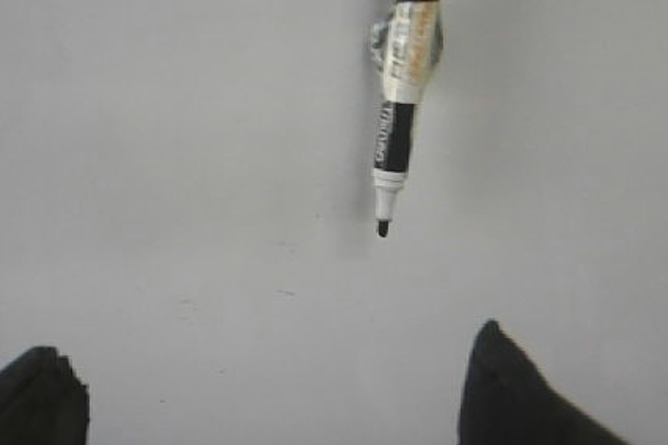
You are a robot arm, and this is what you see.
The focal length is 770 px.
**Do you know how wide the small printed label located at <407, 66> is?**
18 mm

**The small printed label located at <407, 66> — how long is it?
Options: 37 mm | 22 mm**
37 mm

**At what distance from the camera does the small printed label located at <407, 66> appear?
Options: 151 mm | 301 mm | 1197 mm | 600 mm**
301 mm

